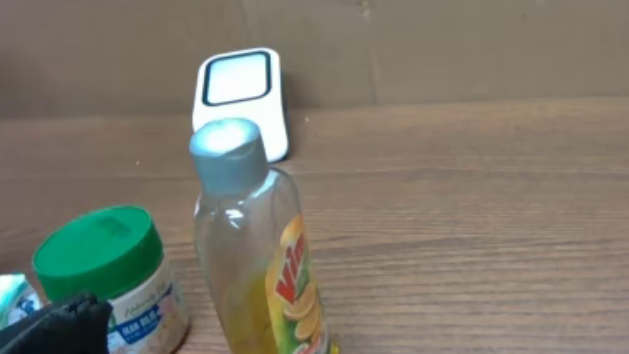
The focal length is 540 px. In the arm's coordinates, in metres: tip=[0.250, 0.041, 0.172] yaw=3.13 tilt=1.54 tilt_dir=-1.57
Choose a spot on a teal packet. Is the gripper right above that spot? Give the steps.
Teal packet: pixel (4, 303)
Spot straight below the gripper: below the picture
Error right in the picture: about -0.233 m
Error up in the picture: about 0.149 m
Picture right, in the arm's axes = (cos(yaw), sin(yaw)) = (cos(3.13), sin(3.13)) = (-1.000, 0.012)
Picture up, in the arm's axes = (-sin(yaw), cos(yaw)) = (-0.012, -1.000)
Move = error right * picture right + error up * picture up = -0.233 * (-1.000, 0.012) + 0.149 * (-0.012, -1.000) = (0.231, -0.152) m
Goal = tip + move = (0.250, 0.041) + (0.231, -0.152) = (0.481, -0.111) m
Distance to move = sqrt(0.231^2 + (-0.152)^2) = 0.277 m
Lined up (within 0.02 m)? 0.277 >= 0.02, so no
